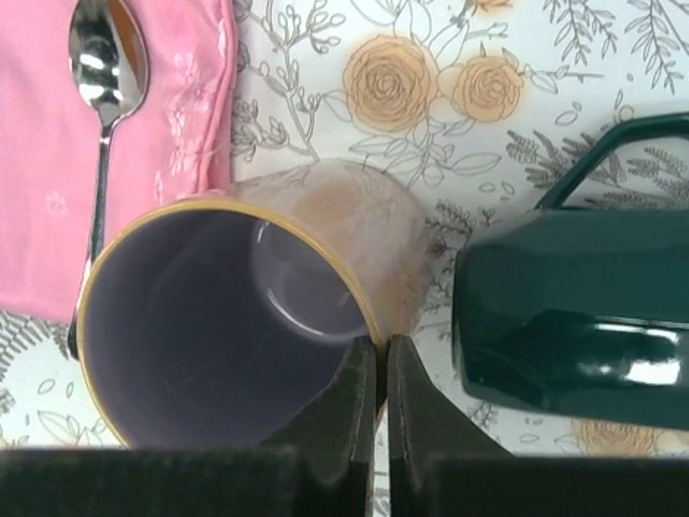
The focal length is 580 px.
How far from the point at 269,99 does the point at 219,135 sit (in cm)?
2.8

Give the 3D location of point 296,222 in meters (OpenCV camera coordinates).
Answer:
(-0.011, -0.009, 0.140)

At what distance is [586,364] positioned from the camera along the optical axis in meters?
0.172

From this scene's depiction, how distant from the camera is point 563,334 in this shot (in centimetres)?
17.4

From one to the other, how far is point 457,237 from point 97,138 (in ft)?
0.550

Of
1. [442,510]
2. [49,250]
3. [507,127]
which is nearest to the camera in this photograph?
[442,510]

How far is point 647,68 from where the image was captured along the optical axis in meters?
0.219

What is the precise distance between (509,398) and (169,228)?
12.1 centimetres

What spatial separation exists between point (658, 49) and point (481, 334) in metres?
0.136

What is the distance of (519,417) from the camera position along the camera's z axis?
10.20 inches

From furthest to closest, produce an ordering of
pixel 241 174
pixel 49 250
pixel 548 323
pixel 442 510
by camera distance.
1. pixel 49 250
2. pixel 241 174
3. pixel 548 323
4. pixel 442 510

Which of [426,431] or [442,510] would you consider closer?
[442,510]

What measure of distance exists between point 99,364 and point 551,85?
192 mm

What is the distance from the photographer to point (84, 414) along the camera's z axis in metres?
0.308

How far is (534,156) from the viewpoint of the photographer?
23.5cm

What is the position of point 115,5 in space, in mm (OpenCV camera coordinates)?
(-92, -102, 242)

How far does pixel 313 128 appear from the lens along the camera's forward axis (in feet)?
0.828

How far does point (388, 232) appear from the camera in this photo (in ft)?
0.647

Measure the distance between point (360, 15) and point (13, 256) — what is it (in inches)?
7.77

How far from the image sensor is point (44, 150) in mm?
276

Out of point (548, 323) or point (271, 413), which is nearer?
point (548, 323)

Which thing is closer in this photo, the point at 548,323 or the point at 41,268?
the point at 548,323

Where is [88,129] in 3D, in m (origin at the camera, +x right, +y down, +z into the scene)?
(-0.115, -0.058, 0.270)
